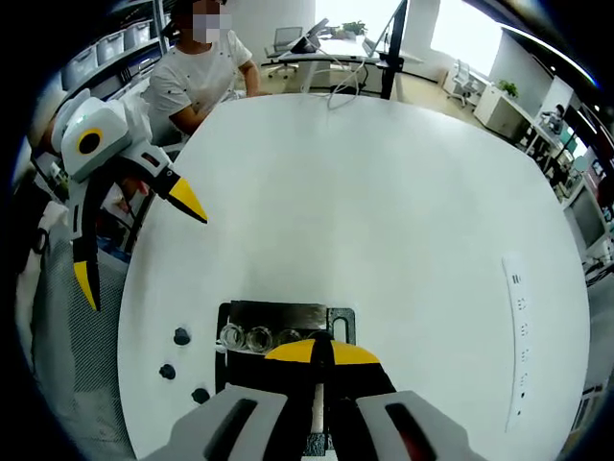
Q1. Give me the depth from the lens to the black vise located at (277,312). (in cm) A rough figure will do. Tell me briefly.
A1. Its depth is about 15 cm.

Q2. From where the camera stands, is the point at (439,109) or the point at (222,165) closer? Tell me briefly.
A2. The point at (222,165) is in front.

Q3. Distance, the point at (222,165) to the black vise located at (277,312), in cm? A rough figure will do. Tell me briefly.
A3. I'd say 26 cm.

